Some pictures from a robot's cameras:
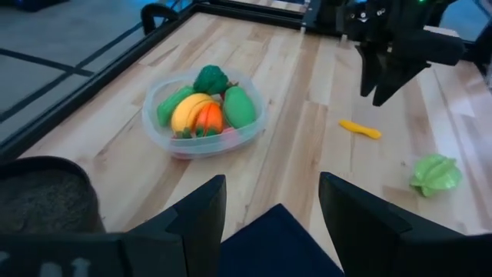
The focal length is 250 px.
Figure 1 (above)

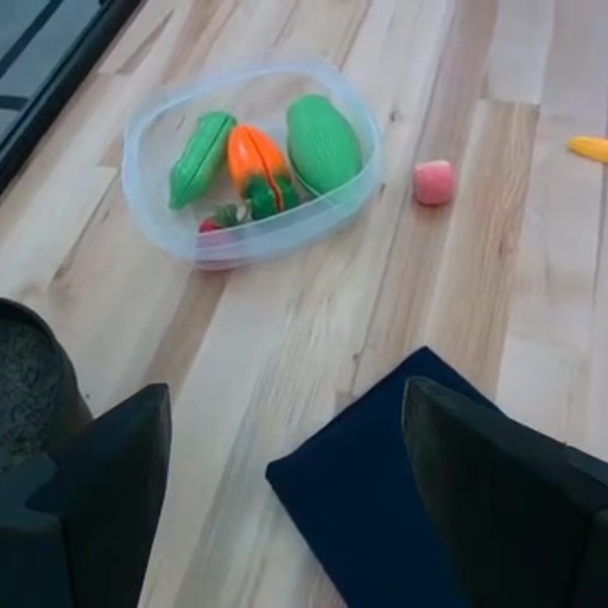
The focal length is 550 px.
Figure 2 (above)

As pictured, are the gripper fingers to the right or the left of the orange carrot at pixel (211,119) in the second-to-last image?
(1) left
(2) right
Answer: (2)
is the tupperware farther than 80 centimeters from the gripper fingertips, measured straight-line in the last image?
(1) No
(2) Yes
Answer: (1)
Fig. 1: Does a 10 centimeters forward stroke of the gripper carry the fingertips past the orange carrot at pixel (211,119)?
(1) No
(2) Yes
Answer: (1)
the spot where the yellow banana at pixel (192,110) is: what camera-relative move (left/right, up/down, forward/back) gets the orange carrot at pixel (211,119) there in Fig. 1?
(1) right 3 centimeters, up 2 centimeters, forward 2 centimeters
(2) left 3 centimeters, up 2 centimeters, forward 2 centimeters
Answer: (2)
